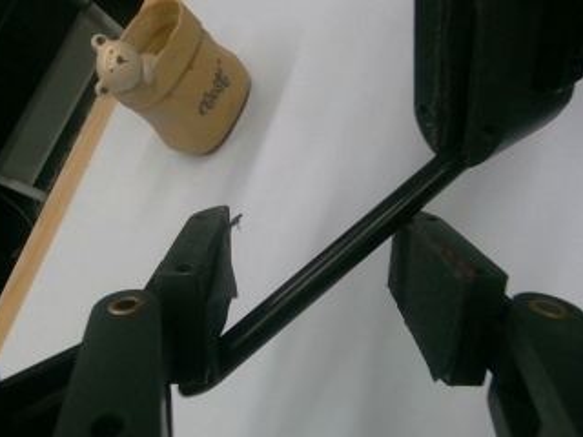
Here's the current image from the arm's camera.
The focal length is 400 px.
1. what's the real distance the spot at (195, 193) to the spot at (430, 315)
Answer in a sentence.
Measured in 3D, the distance from the spot at (195, 193) to the spot at (430, 315) is 24.0 cm.
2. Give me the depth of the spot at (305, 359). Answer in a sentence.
The spot at (305, 359) appears at a camera distance of 20.4 cm.
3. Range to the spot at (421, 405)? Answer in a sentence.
The distance between the lens and the spot at (421, 405) is 17.1 cm.
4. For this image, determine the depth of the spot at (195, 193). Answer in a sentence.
The picture puts the spot at (195, 193) at a depth of 29.5 cm.
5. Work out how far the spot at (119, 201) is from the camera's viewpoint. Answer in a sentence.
The spot at (119, 201) lies at roughly 34.3 cm from the camera.
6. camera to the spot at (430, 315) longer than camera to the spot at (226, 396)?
no
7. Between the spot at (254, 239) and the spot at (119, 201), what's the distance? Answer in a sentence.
The vector from the spot at (254, 239) to the spot at (119, 201) has a length of 16.1 cm.
